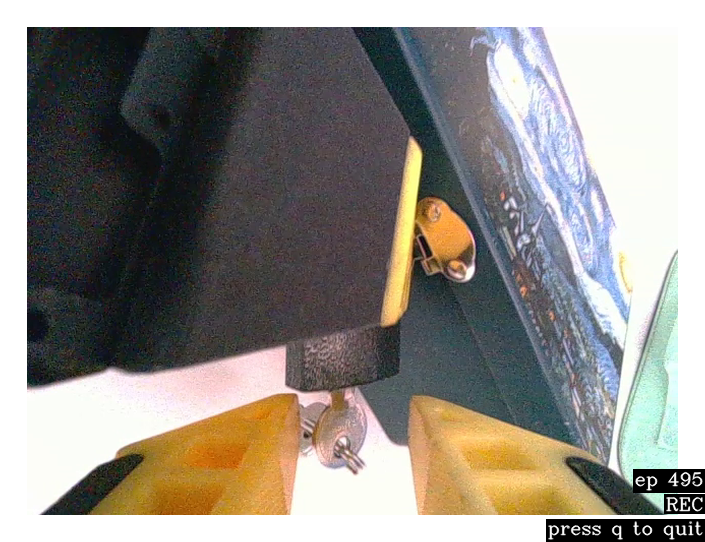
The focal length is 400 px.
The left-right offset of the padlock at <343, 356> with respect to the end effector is 0.3 centimeters left.
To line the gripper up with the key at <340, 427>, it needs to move 0.4 centimeters left.
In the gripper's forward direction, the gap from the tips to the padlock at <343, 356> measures 0.6 centimeters.
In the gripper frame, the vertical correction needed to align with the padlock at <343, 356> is 1.2 centimeters up.
